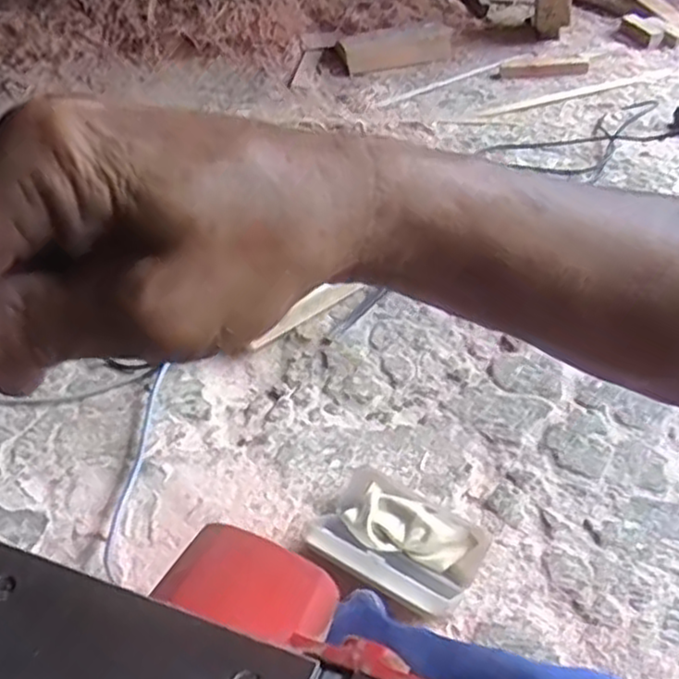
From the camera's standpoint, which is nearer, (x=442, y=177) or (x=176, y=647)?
(x=442, y=177)

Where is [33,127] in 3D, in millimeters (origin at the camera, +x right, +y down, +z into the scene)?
(-70, -49, 172)

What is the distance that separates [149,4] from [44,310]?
174.9cm

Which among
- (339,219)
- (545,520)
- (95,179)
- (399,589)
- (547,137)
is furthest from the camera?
(547,137)

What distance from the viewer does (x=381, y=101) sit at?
4.965 feet

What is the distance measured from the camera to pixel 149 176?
17.5cm

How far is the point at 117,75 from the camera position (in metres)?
1.706

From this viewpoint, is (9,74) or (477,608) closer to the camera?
(477,608)

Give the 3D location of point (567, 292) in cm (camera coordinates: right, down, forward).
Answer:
(7.7, -1.6, 24.7)

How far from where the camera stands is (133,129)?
179 millimetres

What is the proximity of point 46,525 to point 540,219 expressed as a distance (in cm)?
69.7

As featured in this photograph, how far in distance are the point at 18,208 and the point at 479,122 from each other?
1.364m

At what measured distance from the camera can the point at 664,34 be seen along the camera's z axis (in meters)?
1.660

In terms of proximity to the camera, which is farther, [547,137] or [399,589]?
[547,137]

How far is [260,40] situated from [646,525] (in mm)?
1369

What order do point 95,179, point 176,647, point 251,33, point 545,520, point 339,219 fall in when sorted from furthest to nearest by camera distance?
point 251,33 > point 545,520 > point 176,647 > point 339,219 > point 95,179

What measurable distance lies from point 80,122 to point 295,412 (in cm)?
72.2

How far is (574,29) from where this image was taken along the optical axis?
1.699 meters

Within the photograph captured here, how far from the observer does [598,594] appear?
2.235 ft

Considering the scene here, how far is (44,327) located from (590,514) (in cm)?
67.0

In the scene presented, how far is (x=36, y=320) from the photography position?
0.618 ft

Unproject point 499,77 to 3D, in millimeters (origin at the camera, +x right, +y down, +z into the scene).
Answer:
(346, -565, 1570)

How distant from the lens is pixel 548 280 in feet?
0.787
